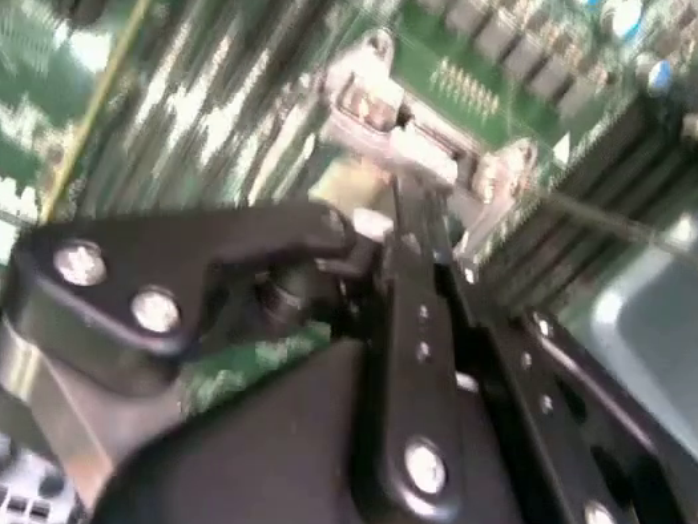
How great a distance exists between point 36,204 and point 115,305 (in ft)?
0.39

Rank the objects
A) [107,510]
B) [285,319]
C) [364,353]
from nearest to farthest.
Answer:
[107,510] < [364,353] < [285,319]

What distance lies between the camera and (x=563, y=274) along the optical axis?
7.27 inches

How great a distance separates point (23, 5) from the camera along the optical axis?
13.3cm

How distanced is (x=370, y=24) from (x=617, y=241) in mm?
111

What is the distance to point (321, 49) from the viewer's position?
0.14 m

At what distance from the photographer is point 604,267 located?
18.3 cm

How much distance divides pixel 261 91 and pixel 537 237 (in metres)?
0.10

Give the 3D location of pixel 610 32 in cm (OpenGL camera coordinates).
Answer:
(7.0, 6.1, -13.4)

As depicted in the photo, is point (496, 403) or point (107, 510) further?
point (496, 403)

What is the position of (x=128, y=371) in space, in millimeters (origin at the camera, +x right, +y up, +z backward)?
(-27, -14, -67)

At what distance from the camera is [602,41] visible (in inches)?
5.57

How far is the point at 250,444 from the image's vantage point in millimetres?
63

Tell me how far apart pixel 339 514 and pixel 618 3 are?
14.3 cm

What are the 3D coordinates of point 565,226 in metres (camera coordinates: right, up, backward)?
(0.073, 0.012, -0.173)

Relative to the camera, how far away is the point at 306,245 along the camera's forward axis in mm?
102

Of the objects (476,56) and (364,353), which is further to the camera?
(476,56)

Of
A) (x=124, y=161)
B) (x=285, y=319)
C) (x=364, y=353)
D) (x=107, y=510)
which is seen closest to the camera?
(x=107, y=510)

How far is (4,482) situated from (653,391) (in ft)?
0.90

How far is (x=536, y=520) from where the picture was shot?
6.9cm

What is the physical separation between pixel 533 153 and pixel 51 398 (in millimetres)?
141

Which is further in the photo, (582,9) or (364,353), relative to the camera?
(582,9)

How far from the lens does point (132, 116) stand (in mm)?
147
